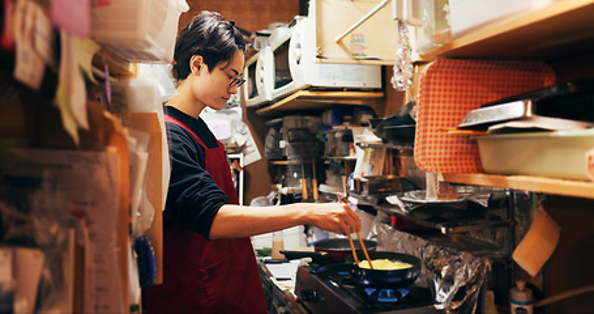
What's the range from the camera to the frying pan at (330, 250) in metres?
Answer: 2.18 m
